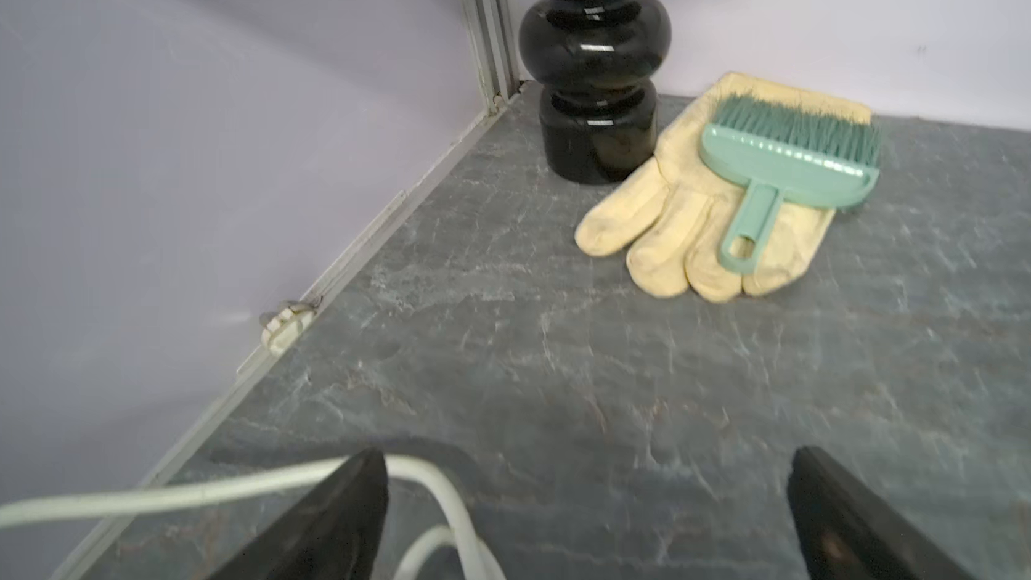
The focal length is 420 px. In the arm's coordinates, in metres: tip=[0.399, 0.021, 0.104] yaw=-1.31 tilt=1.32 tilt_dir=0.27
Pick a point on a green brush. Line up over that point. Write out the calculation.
Green brush: at (802, 156)
Spot straight below the gripper: (591, 576)
Gap right in the picture ~ 0.157 m
Gap up in the picture ~ 0.220 m
Picture right, in the arm's axes = (cos(yaw), sin(yaw)) = (cos(-1.31), sin(-1.31)) = (0.258, -0.966)
Picture up, in the arm's axes = (-sin(yaw), cos(yaw)) = (0.966, 0.258)
Move = gap right * picture right + gap up * picture up = 0.157 * (0.258, -0.966) + 0.220 * (0.966, 0.258) = (0.253, -0.095) m
Target = tip + move = (0.399, 0.021) + (0.253, -0.095) = (0.652, -0.074) m
Length of the move = sqrt(0.253**2 + (-0.095)**2) = 0.270 m
Lined up already (within 0.02 m)? 0.270 >= 0.02, so no
